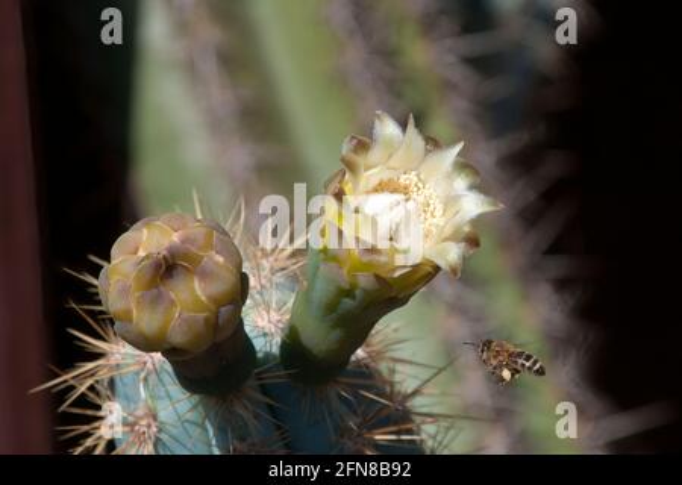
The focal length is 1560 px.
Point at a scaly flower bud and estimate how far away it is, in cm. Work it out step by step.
Position in the image: (178, 291)
Edges: (138, 222), (222, 372)
Span in pixels = √((222 - 138)² + (372 - 222)²) = 172 px
Actual span ≈ 2.7 cm
Distance = focal length × actual span / span in pixels = 1560 × 2.7 / 172 = 24.5 cm
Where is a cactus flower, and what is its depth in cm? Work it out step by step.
Position in the image: (372, 267)
Edges: (299, 376), (438, 143)
Span in pixels = √((438 - 299)² + (376 - 143)²) = 271 px
Actual span ≈ 4.6 cm
Distance = focal length × actual span / span in pixels = 1560 × 4.6 / 271 = 26.5 cm
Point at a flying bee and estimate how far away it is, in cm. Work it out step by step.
Position in the image: (506, 359)
Edges: (466, 343), (543, 373)
Span in pixels = √((543 - 466)² + (373 - 343)²) = 83 px
Actual span ≈ 1.6 cm
Distance = focal length × actual span / span in pixels = 1560 × 1.6 / 83 = 30.1 cm
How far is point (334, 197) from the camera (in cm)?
25.8
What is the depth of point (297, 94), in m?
0.383
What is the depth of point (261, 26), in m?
0.385
